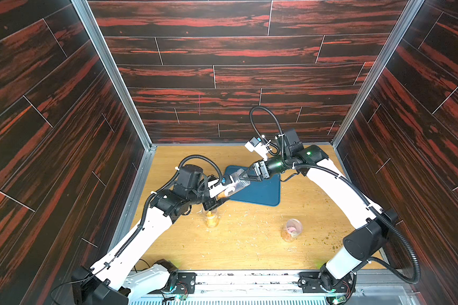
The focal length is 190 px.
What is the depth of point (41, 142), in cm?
56.7
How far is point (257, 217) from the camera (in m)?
0.922
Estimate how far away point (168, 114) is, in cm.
107.5
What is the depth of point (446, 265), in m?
0.613
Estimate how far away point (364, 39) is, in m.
0.799
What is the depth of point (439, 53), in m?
0.624
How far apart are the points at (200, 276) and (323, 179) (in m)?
0.613
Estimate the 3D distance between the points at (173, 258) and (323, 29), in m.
1.105
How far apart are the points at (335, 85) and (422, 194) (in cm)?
58.0
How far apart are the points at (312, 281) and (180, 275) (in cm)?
50.9
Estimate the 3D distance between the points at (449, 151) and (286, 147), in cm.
49.3
